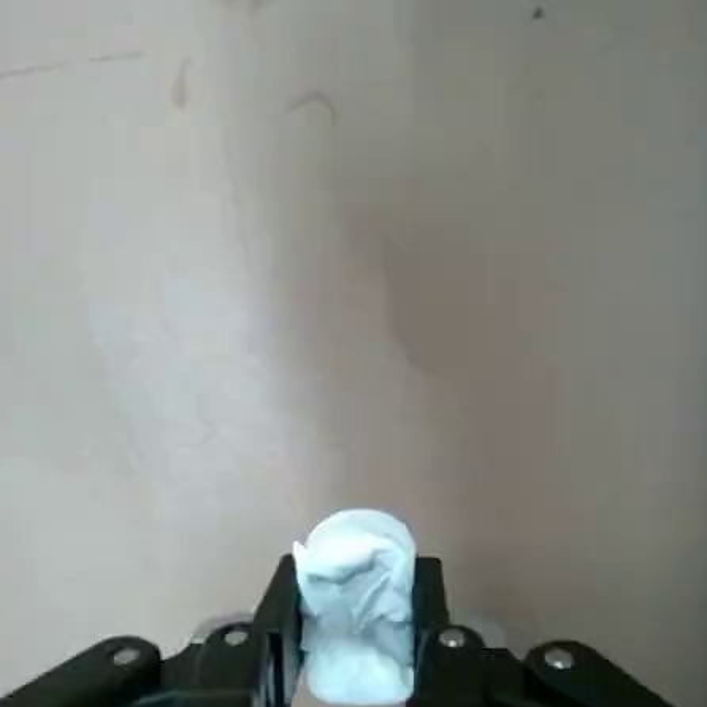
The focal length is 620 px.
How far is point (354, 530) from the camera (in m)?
0.147
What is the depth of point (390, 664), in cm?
13.8
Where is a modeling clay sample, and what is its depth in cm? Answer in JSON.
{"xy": [355, 555], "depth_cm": 14.1}
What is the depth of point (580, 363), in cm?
23.9
